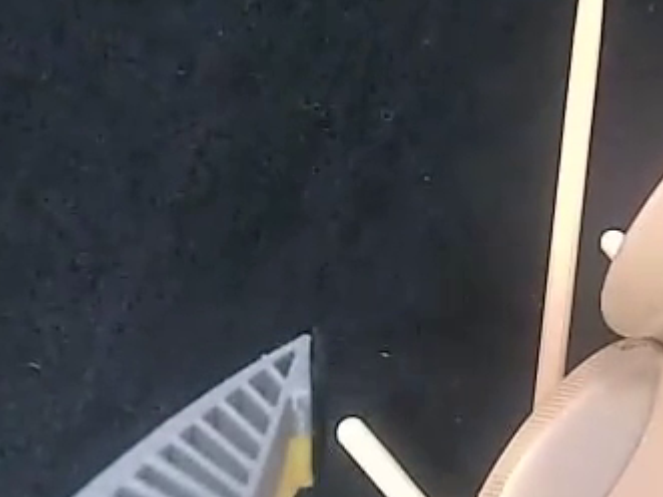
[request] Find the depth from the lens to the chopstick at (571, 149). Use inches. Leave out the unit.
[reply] 7.5
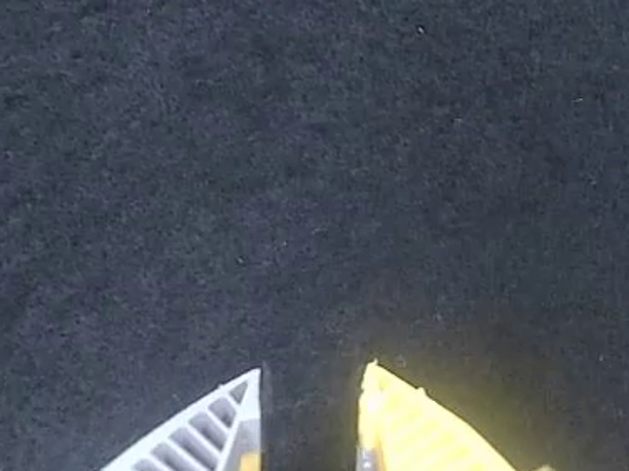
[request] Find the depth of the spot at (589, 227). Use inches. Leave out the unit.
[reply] 8.1
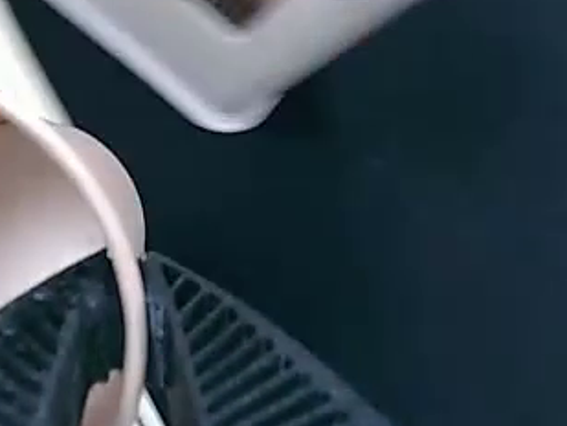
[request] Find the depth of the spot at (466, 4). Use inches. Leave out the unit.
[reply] 14.1
